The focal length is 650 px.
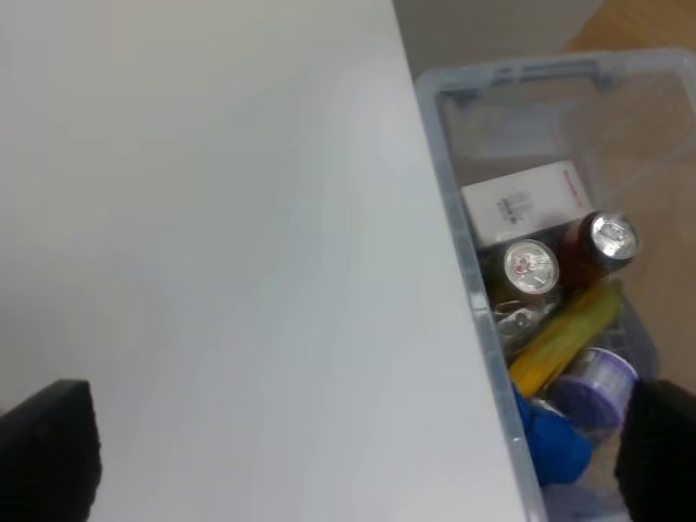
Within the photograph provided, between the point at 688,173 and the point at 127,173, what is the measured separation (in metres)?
0.552

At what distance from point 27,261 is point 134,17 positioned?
0.215m

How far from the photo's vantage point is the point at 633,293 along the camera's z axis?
0.793 meters

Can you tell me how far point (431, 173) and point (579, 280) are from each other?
29.5cm

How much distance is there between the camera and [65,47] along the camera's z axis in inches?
20.47

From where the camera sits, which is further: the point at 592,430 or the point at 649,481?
the point at 592,430

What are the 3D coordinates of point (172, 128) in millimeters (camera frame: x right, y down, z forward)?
(-135, -107, 516)

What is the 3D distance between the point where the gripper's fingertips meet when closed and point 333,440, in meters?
0.358

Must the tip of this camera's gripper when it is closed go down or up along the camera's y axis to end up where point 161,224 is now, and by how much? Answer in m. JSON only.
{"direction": "up", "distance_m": 0.061}

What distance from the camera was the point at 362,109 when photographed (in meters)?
0.545

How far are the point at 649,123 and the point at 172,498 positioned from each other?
0.589m

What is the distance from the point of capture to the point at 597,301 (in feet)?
2.453

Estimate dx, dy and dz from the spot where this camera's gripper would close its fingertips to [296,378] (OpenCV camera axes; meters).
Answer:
(-0.040, 0.052, 0.354)

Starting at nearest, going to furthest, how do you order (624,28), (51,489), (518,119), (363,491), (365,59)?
(51,489), (363,491), (365,59), (518,119), (624,28)

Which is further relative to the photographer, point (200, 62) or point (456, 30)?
point (456, 30)

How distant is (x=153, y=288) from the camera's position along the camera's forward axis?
47.8 cm

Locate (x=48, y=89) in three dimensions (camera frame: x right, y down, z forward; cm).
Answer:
(-22.8, -13.5, 50.9)

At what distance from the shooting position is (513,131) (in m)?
0.724

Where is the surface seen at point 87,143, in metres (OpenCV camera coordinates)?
(-0.196, -0.093, 0.503)

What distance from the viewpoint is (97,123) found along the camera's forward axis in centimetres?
50.8

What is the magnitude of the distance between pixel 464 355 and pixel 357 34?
0.286 meters

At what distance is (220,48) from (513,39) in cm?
38.8

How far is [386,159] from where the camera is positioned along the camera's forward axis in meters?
0.535

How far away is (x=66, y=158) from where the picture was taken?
0.497 m

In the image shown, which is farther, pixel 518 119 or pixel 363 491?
pixel 518 119

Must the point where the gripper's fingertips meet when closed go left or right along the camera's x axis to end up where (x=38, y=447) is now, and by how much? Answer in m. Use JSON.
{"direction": "left", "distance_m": 0.050}

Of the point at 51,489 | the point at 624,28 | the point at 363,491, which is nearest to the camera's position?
the point at 51,489
